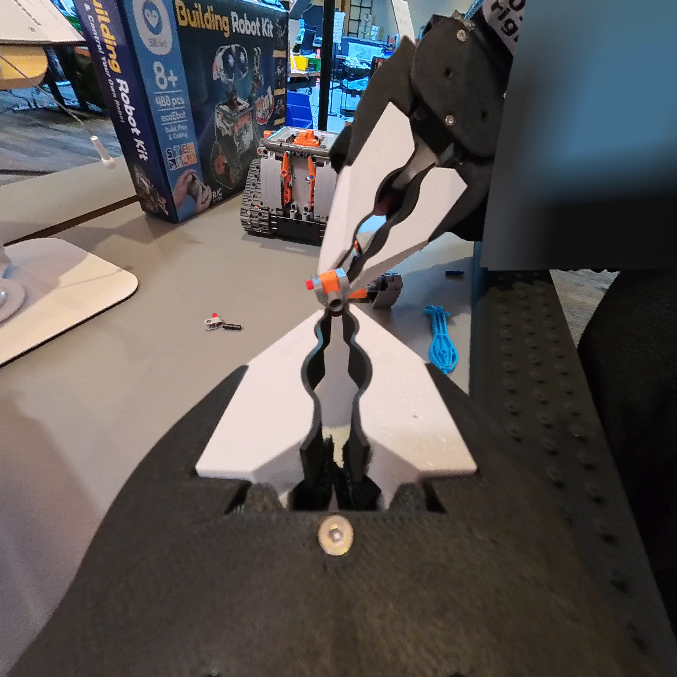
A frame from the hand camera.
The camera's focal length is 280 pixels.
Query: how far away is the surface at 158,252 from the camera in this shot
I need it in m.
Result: 0.343 metres
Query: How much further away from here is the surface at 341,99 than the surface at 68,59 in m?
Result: 1.365 metres
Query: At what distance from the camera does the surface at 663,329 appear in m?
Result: 0.207 metres
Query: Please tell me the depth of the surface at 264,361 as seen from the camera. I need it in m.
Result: 0.096 metres
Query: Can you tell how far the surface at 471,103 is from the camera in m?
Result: 0.159 metres
